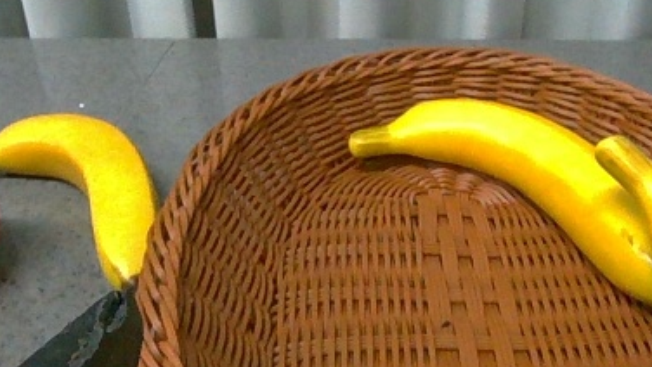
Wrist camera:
If someone slid the basket seen at (389,364) over to the banana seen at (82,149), would it travel up or down in the frame?
A) up
B) down
A
In this wrist-camera shot, is the basket seen at (389,364) to the right or the left of the banana?
A) right
B) left
A
Does moving the gripper forward 35 cm result in the fingertips stopping short of the banana?
A) No
B) Yes
A
